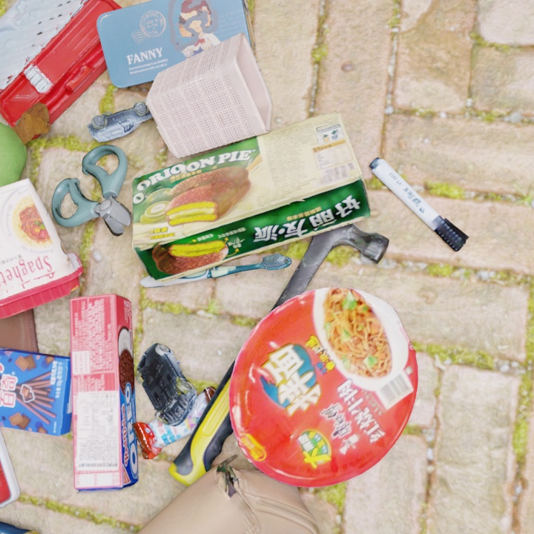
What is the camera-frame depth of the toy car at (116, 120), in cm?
80.7
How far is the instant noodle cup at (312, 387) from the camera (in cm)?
65.5
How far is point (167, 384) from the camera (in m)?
0.709
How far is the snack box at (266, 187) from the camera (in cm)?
71.5
